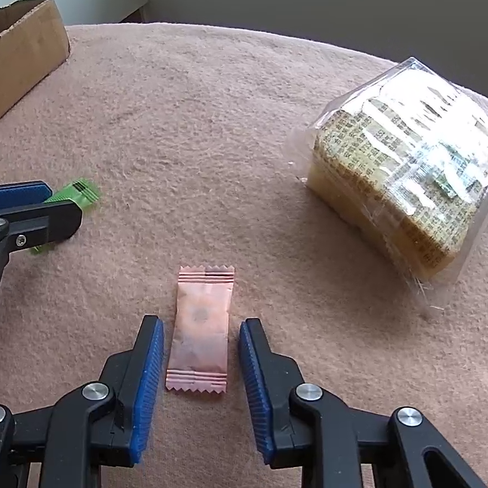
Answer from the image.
The bag near (413, 169) stays where it is. Does the green packet near (78, 192) need to be moved left or right to reach it? -> right
If the bag near (413, 169) stays put, which way does the pink snack packet near (200, 335) go to reach it, right or left? -> right
What vertical direction in the picture is the pink snack packet near (200, 335) from the bag near (413, 169), up or down? -> down
Picture-wise, is the green packet near (78, 192) up or down from the pink snack packet near (200, 335)? -> up
Is the 0.34 inches opening of the gripper too small for the pink snack packet near (200, 335)? -> yes
